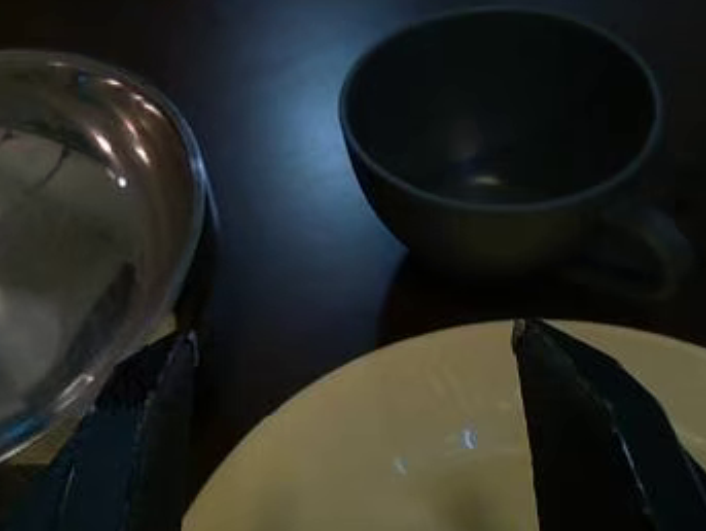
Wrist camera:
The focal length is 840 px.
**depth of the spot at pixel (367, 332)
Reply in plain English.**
The range from the camera to the spot at pixel (367, 332) is 26.5 centimeters.

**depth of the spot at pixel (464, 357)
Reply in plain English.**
The range from the camera to the spot at pixel (464, 357) is 24.4 centimeters.

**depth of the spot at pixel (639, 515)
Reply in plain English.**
The range from the camera to the spot at pixel (639, 515) is 7.6 centimeters.

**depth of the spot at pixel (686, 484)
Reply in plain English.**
The range from the camera to the spot at pixel (686, 484) is 7.8 centimeters.

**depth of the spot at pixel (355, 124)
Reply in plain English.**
The range from the camera to the spot at pixel (355, 124) is 25.8 centimeters.

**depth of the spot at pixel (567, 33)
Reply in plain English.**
The range from the camera to the spot at pixel (567, 33) is 27.3 centimeters.

